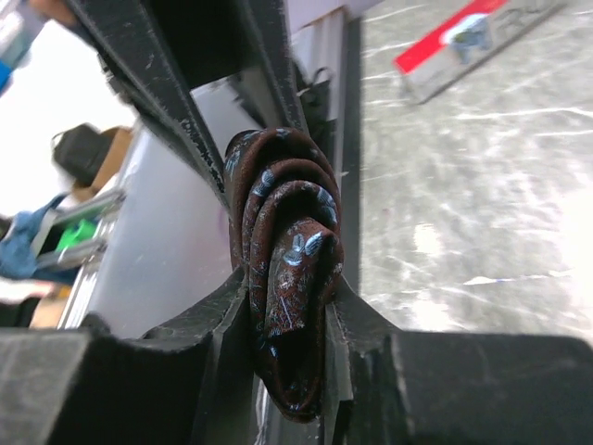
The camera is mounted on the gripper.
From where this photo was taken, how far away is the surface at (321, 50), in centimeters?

63.0

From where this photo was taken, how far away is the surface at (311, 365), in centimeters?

10.1

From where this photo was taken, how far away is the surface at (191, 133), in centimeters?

12.1

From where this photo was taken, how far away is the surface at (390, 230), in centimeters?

39.2

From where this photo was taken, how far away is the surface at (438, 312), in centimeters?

32.5

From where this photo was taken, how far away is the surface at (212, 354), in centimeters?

6.2

